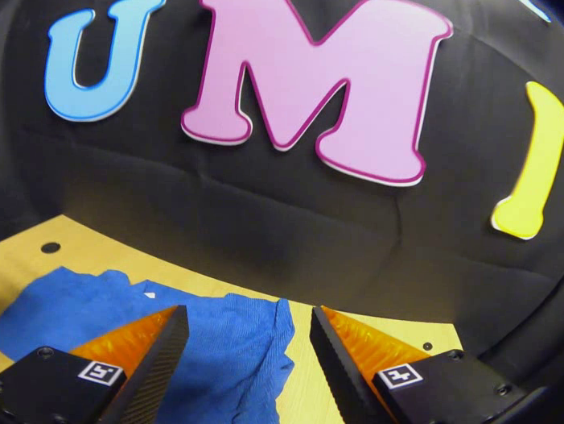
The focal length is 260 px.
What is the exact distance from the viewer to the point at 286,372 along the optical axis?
11.86 inches

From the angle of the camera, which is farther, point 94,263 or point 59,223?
point 59,223

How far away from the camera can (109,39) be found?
0.940 ft

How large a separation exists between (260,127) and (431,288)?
436mm

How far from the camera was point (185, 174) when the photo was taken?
39.5 cm

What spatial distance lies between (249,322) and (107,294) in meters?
0.254

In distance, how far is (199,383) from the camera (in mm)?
252

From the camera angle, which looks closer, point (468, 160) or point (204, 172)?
point (468, 160)

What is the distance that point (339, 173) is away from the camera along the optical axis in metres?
0.338

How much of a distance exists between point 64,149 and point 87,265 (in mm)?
303

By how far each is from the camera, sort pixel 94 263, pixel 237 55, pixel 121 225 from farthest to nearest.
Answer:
pixel 121 225 → pixel 94 263 → pixel 237 55

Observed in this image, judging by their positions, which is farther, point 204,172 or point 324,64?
point 204,172

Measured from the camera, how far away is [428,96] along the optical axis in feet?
0.841

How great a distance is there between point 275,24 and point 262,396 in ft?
1.793

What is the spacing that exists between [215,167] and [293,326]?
328 millimetres

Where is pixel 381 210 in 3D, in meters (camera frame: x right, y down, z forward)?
(0.144, -0.001, 0.353)

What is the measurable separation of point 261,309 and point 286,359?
124 millimetres

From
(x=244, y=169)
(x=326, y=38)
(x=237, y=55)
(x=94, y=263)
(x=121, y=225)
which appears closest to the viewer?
(x=326, y=38)

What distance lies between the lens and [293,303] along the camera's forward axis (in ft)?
1.581

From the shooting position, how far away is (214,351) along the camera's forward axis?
31.7 centimetres

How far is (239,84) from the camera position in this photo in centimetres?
30.4

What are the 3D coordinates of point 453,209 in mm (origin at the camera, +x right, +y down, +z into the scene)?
(259, -2, 326)

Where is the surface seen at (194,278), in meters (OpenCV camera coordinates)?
(-0.177, 0.157, 0.492)
